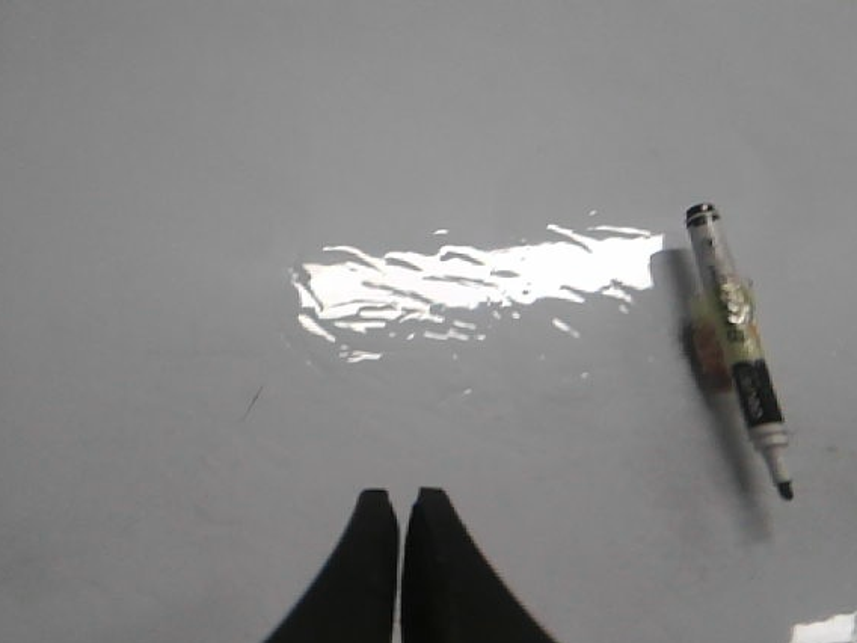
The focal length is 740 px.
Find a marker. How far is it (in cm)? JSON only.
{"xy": [727, 293], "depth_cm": 31.6}
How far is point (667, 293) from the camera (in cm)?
33.8
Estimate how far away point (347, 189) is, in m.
0.34
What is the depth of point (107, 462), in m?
0.27
